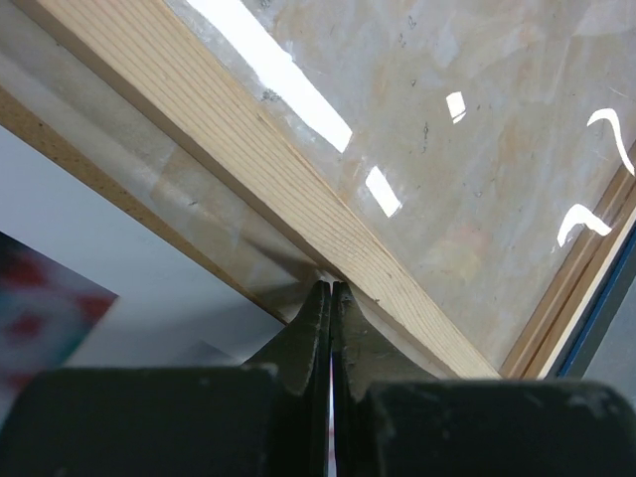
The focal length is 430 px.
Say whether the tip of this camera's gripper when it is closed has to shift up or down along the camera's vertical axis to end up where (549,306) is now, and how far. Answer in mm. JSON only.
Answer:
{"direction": "down", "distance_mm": 26}

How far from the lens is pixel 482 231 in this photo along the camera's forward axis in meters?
0.21

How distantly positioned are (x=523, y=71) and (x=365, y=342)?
16.1cm

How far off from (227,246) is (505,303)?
0.630ft

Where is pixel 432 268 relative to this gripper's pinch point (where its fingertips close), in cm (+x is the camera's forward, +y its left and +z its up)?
(4.4, -4.7, 0.6)

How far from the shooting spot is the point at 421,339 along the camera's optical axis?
0.18 metres

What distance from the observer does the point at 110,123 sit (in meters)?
0.10

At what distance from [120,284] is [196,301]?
0.070 ft

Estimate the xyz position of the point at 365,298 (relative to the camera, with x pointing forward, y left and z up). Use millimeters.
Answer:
(159, -18, -22)

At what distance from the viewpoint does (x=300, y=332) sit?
9.9 centimetres

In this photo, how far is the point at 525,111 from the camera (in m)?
0.20

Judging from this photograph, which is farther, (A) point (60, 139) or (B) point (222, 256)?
(B) point (222, 256)

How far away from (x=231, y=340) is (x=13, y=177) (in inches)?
2.77

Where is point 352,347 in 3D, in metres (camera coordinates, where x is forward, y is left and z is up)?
(0.089, -0.007, -0.023)

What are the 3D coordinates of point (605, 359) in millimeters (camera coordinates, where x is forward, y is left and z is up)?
(423, -293, -123)

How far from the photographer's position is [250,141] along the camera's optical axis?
0.368ft

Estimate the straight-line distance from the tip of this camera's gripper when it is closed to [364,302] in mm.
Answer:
19

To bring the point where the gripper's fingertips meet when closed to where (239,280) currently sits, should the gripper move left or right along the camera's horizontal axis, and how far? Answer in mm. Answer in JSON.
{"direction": "left", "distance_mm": 28}

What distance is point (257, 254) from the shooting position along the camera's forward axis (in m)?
0.13

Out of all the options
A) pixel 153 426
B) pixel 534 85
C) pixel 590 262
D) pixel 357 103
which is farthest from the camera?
pixel 590 262

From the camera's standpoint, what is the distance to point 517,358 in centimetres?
27.6

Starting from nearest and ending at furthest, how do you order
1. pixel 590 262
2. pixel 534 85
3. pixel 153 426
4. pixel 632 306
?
pixel 153 426 → pixel 534 85 → pixel 590 262 → pixel 632 306

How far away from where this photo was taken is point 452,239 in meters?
0.20

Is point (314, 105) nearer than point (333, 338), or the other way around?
point (333, 338)

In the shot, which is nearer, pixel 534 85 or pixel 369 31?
pixel 369 31

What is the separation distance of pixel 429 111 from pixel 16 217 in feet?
0.43

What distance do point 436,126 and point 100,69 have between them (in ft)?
0.39
